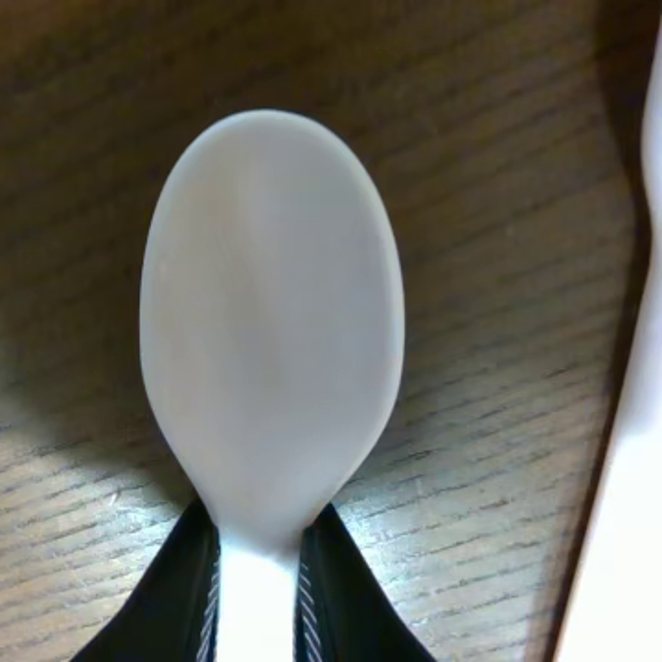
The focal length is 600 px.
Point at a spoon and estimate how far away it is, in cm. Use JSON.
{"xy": [271, 306], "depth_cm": 8.0}
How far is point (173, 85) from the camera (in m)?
0.070
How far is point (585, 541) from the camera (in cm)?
9.5
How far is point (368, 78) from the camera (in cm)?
6.9
